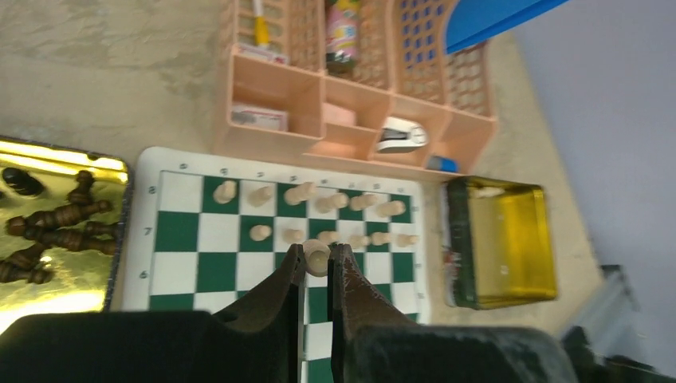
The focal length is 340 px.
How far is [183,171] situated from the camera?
1.064 ft

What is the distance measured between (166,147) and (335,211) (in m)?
0.186

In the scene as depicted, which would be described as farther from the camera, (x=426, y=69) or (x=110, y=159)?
(x=426, y=69)

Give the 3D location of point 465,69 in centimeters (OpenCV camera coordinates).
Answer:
(16.9, -17.4, 47.2)

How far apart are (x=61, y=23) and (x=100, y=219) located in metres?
0.178

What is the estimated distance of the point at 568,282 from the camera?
0.599 m

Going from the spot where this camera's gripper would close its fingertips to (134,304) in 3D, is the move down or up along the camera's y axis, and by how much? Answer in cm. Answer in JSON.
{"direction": "down", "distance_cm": 6.8}

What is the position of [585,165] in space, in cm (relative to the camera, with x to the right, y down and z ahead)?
(47.5, -5.7, 66.4)

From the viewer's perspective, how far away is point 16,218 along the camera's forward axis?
0.247 metres

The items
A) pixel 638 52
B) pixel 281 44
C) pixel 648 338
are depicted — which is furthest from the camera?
pixel 648 338

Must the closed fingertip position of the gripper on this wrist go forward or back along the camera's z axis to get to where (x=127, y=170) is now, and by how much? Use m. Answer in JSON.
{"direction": "forward", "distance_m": 0.113}

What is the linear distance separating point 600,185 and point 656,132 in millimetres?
128

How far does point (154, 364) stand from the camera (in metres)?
0.030

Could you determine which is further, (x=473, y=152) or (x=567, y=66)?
(x=567, y=66)

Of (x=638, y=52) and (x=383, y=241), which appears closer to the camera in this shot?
(x=383, y=241)

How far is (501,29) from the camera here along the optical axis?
39.2 centimetres

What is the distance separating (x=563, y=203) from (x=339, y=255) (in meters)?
0.656

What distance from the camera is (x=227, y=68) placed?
279 millimetres

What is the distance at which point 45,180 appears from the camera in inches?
10.65

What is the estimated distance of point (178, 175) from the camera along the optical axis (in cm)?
32.1

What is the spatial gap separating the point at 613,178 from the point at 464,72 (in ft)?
1.305

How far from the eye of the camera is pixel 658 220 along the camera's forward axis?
1.971ft

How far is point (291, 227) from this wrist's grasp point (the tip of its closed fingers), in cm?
22.5

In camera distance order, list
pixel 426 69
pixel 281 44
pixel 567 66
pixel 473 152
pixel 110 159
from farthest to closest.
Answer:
pixel 567 66
pixel 473 152
pixel 426 69
pixel 281 44
pixel 110 159

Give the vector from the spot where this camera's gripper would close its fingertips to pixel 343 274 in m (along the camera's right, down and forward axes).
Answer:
(0.008, 0.000, -0.042)

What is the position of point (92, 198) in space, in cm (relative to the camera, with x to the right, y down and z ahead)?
(-20.7, 0.3, 28.0)
